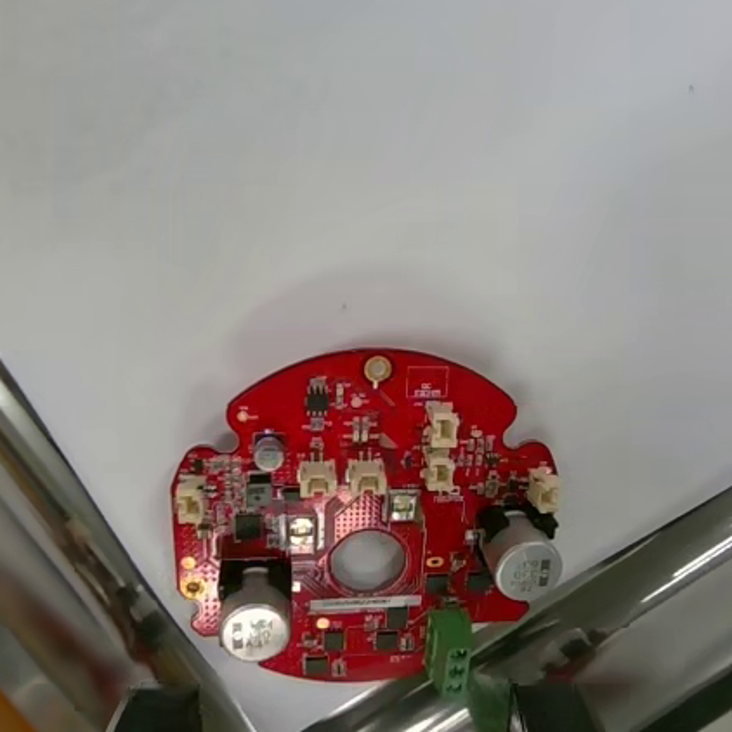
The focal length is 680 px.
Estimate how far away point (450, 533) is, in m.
0.166
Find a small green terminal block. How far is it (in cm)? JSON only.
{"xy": [450, 635], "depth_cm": 16.5}
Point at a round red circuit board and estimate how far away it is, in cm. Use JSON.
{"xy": [320, 418], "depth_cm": 15.1}
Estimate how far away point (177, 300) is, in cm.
15.6
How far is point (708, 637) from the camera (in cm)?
16.6
